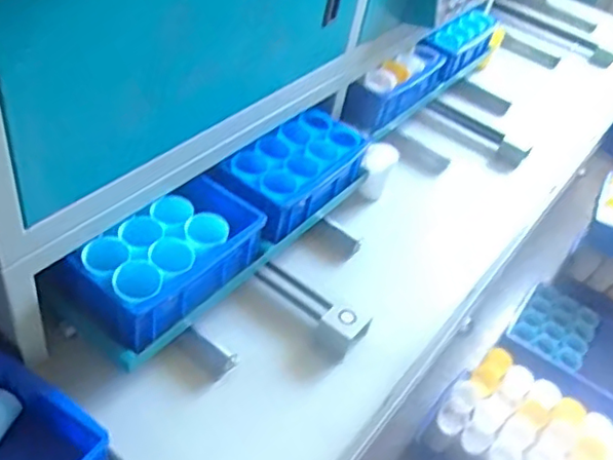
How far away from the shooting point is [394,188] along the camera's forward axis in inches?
50.63

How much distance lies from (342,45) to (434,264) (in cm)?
43.4

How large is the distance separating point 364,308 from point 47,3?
0.699m

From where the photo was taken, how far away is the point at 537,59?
1.750 meters

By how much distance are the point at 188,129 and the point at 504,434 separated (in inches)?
37.80

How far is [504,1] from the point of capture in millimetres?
1845

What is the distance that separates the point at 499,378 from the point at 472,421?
13.2 cm

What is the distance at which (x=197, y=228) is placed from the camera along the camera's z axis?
3.109 feet

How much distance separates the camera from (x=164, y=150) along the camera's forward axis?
0.875 metres

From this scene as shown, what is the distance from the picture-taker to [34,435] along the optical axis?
32.74 inches

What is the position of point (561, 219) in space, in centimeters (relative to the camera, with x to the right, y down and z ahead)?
(87.7, -3.7, 219.1)

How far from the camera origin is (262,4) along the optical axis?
0.857m

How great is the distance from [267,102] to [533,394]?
907 mm

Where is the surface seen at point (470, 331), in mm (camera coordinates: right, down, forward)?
(453, 279, 1750)

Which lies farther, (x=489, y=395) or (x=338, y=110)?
(x=489, y=395)

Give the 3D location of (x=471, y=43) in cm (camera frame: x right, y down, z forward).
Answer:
(38.6, -43.6, 148.4)

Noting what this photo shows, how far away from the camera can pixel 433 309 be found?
111.8 centimetres

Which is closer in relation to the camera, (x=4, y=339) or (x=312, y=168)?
(x=4, y=339)

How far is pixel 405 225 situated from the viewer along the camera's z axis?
123.1 cm

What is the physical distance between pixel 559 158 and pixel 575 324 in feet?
1.768

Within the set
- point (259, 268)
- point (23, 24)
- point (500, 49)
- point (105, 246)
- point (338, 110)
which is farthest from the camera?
point (500, 49)

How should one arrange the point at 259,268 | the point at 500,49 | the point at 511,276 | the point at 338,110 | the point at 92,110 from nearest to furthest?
the point at 92,110 < the point at 259,268 < the point at 338,110 < the point at 500,49 < the point at 511,276
